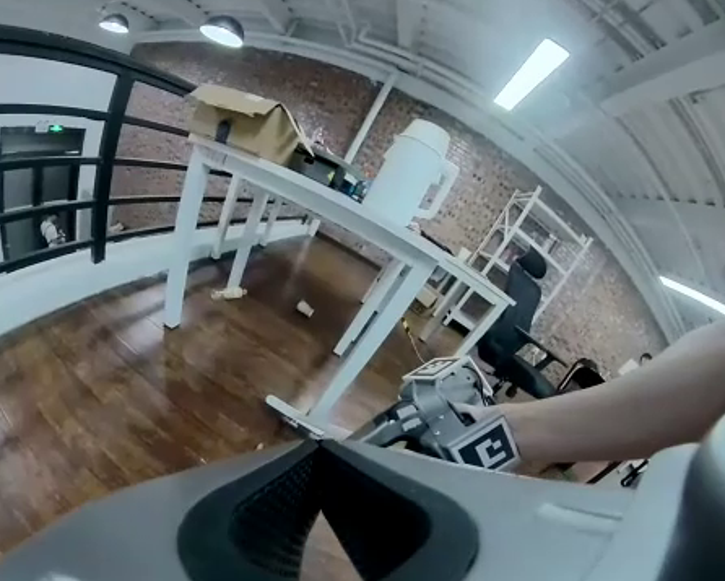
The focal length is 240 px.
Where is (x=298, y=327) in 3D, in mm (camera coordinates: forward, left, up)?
(1388, 373, -217)

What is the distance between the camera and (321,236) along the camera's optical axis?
142.48 inches

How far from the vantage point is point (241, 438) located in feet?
2.14

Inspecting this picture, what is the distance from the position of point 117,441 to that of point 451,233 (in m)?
3.89

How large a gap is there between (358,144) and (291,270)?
225.9cm

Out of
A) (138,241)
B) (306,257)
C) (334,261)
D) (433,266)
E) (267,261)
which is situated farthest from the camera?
(334,261)

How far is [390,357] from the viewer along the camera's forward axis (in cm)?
169.2

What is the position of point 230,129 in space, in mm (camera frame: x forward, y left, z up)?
(550, 333, 449)

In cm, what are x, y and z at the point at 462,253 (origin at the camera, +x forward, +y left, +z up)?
(170.8, -69.4, 26.4)

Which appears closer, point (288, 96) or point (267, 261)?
point (267, 261)

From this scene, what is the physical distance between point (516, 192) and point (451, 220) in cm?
99.8

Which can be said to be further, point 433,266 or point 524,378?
point 524,378

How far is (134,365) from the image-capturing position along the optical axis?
0.61m

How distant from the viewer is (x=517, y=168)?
3147 millimetres

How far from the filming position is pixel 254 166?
2.037 feet

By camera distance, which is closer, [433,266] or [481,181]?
[433,266]

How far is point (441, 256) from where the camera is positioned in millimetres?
645

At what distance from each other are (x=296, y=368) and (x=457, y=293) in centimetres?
166.2

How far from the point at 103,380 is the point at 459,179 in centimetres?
399.8

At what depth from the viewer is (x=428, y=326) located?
2320 mm

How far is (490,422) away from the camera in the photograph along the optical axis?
7.85 inches

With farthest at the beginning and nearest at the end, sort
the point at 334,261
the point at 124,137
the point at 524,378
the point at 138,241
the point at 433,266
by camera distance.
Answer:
1. the point at 124,137
2. the point at 334,261
3. the point at 524,378
4. the point at 138,241
5. the point at 433,266

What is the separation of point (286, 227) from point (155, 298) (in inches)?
82.20
